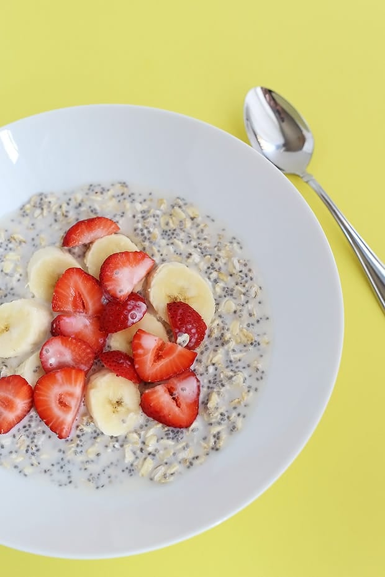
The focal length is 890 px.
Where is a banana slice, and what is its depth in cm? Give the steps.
Location: (180, 290)
Opposite edges: (148, 277), (215, 304)
Size in the image = √((215 - 148)² + (304 - 277)²) = 72 px
Actual size ≈ 3.4 cm
Distance from the camera = focal length × actual size / size in the image = 890 × 3.4 / 72 = 42.0 cm
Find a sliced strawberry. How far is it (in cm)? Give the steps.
Location: (59, 399)
Opposite edges: (54, 432), (66, 368)
Size in the image = √((66 - 54)² + (432 - 368)²) = 65 px
Actual size ≈ 3.0 cm
Distance from the camera = focal length × actual size / size in the image = 890 × 3.0 / 65 = 41.1 cm
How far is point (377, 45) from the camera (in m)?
0.502
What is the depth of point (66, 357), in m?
0.413
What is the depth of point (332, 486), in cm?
42.7
